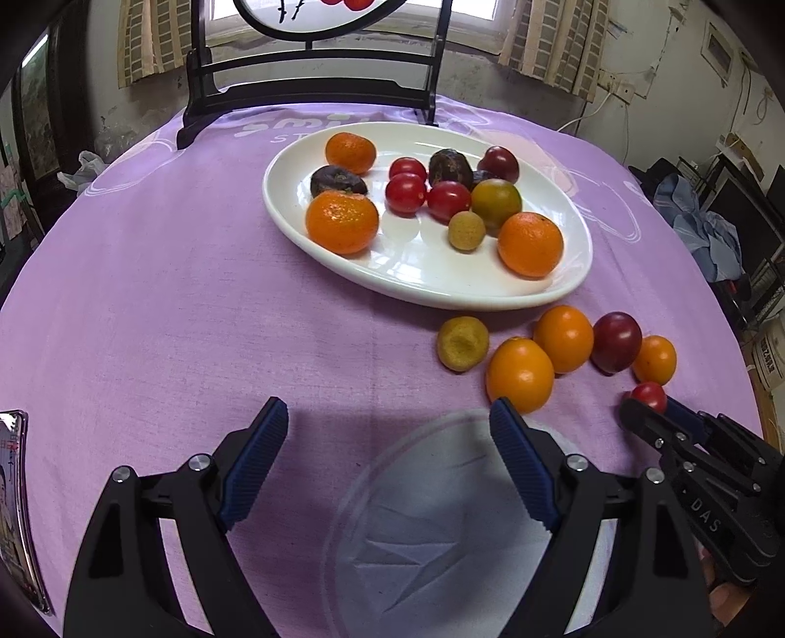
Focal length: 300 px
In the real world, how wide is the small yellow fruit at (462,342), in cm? About 2.6 centimetres.
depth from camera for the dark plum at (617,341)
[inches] About 5.7 inches.
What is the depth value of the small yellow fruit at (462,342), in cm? About 13.6 centimetres.
